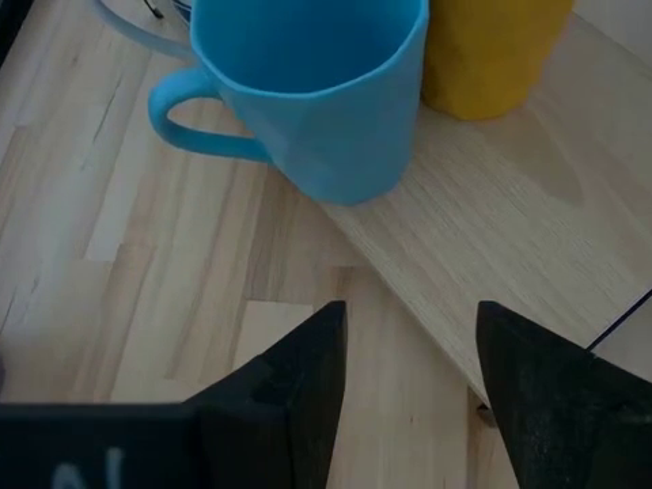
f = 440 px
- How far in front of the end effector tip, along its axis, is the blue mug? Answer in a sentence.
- Projected onto the approach axis, the distance from the fingertips to the blue mug comes to 0.141 metres.
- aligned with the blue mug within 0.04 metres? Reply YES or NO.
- NO
